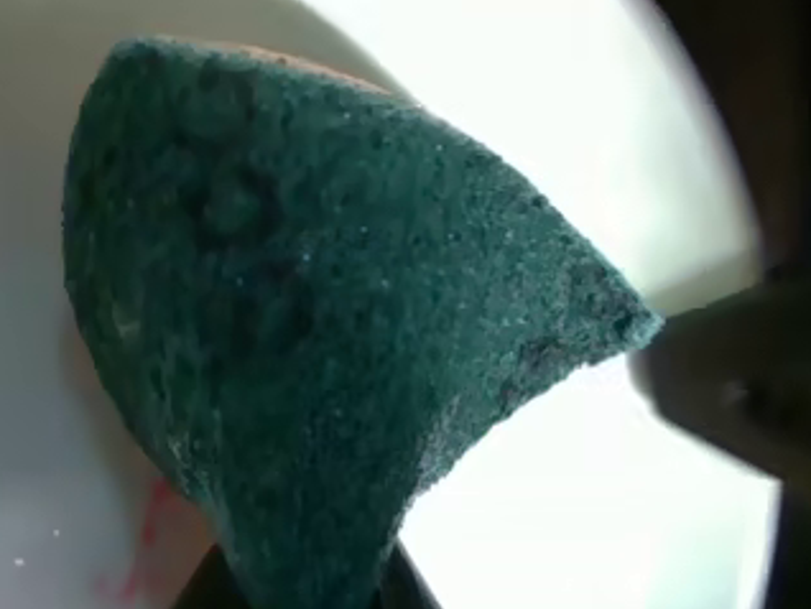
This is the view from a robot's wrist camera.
width of the sponge at (299, 304) ... 2.2 in
the sponge at (299, 304) distance to camera ... 3.0 in
